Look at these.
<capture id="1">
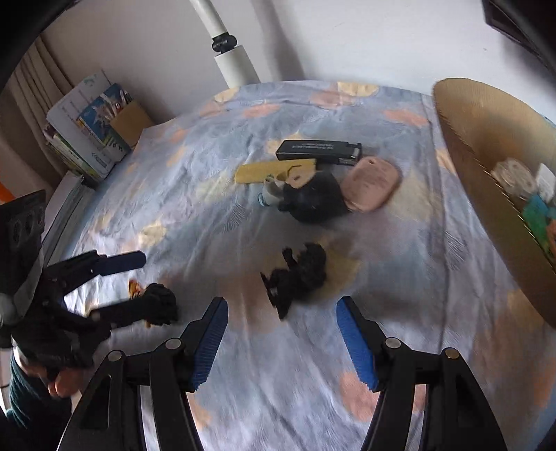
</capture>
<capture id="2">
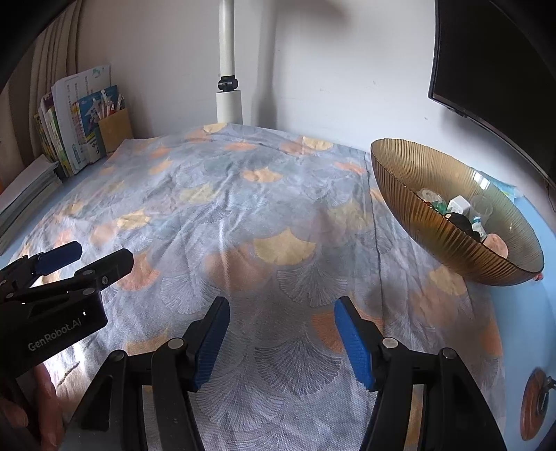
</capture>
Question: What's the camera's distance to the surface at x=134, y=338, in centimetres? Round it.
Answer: 12

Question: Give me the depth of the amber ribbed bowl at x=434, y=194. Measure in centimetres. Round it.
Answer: 26

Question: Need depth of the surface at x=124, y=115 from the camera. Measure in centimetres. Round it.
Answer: 39

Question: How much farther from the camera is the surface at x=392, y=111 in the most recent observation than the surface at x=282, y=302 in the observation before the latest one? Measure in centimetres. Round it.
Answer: 18

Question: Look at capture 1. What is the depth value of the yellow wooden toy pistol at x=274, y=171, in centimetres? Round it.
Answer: 19

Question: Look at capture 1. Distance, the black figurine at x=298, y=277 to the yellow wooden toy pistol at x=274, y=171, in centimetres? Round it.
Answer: 11

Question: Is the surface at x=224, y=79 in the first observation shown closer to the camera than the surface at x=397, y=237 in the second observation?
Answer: No.

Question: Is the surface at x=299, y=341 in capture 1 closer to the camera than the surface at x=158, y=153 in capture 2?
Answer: Yes.

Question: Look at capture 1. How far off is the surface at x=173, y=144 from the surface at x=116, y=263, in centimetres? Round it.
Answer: 27

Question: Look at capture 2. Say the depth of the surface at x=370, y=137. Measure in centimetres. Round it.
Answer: 37

